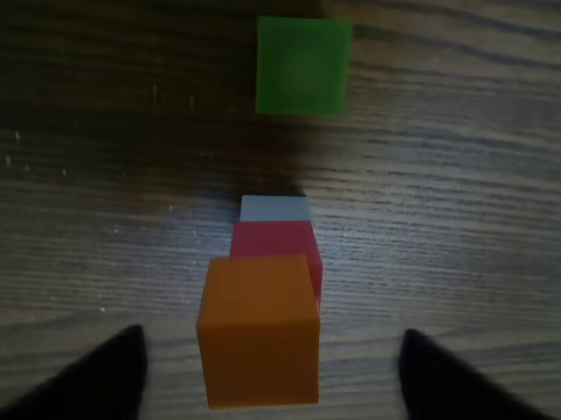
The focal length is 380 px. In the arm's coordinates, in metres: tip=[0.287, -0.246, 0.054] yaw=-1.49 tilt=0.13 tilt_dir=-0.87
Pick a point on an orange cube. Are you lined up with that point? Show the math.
Orange cube: at (258, 321)
Going straight down, the gripper lands at: (268, 350)
Gap right in the picture ≈ -0.002 m
Gap up in the picture ≈ 0.019 m
Picture right, in the arm's axes = (cos(yaw), sin(yaw)) = (cos(-1.49), sin(-1.49)) = (0.081, -0.997)
Picture up, in the arm's axes = (-sin(yaw), cos(yaw)) = (0.997, 0.081)
Move = gap right · picture right + gap up · picture up = -0.002 · (0.081, -0.997) + 0.019 · (0.997, 0.081) = (0.019, 0.004) m
Target = tip + move = (0.287, -0.246) + (0.019, 0.004) = (0.306, -0.242) m
Length of the move = √(0.019² + 0.004²) = 0.019 m
Lined up (within 0.02 m)? 0.019 < 0.02, so yes
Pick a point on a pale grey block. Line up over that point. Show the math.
Pale grey block: at (264, 208)
Going straight down, the gripper lands at: (268, 350)
Gap right in the picture ≈ 0.001 m
Gap up in the picture ≈ 0.017 m
Picture right, in the arm's axes = (cos(yaw), sin(yaw)) = (cos(-1.49), sin(-1.49)) = (0.081, -0.997)
Picture up, in the arm's axes = (-sin(yaw), cos(yaw)) = (0.997, 0.081)
Move = gap right · picture right + gap up · picture up = 0.001 · (0.081, -0.997) + 0.017 · (0.997, 0.081) = (0.017, 0.000) m
Target = tip + move = (0.287, -0.246) + (0.017, 0.000) = (0.304, -0.246) m
Length of the move = √(0.017² + 0.000²) = 0.017 m
Already lined up (within 0.02 m)? 0.017 < 0.02, so yes
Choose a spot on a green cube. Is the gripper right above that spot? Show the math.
Green cube: at (303, 44)
Going straight down, the gripper lands at: (268, 350)
Gap right in the picture ≈ 0.012 m
Gap up in the picture ≈ 0.072 m
Picture right, in the arm's axes = (cos(yaw), sin(yaw)) = (cos(-1.49), sin(-1.49)) = (0.081, -0.997)
Picture up, in the arm's axes = (-sin(yaw), cos(yaw)) = (0.997, 0.081)
Move = gap right · picture right + gap up · picture up = 0.012 · (0.081, -0.997) + 0.072 · (0.997, 0.081) = (0.073, -0.006) m
Target = tip + move = (0.287, -0.246) + (0.073, -0.006) = (0.360, -0.252) m
Length of the move = √(0.073² + (-0.006)²) = 0.073 m
Lined up (within 0.02 m)? 0.073 ≥ 0.02, so no
